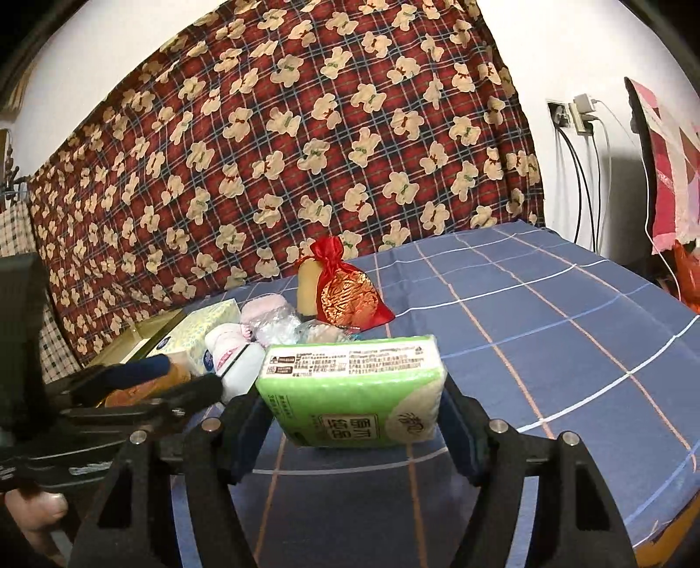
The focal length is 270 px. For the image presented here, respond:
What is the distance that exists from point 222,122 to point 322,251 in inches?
16.47

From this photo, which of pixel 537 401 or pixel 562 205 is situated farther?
pixel 562 205

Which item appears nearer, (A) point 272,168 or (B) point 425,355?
(B) point 425,355

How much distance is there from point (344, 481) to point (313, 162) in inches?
20.92

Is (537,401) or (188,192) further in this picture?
(188,192)

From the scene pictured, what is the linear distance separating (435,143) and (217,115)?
1.525 feet

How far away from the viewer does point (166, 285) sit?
589 millimetres

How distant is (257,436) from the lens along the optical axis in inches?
3.28

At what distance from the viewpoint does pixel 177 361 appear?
25.5cm

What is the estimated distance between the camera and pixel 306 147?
1.541 feet

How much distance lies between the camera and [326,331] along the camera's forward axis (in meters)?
0.240

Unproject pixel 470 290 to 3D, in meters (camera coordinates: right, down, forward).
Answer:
(0.143, -0.012, 0.305)

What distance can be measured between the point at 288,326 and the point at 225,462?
229 mm

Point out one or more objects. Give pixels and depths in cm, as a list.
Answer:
- blue checked tablecloth [547,328]: 19.8 cm
- green tissue pack [355,389]: 8.7 cm

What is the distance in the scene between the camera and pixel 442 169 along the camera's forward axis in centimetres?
49.0

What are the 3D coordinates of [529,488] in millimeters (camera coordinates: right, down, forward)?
(95, 101, 94)

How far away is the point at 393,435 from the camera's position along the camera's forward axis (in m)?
0.101

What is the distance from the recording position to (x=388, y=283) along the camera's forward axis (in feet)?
1.292
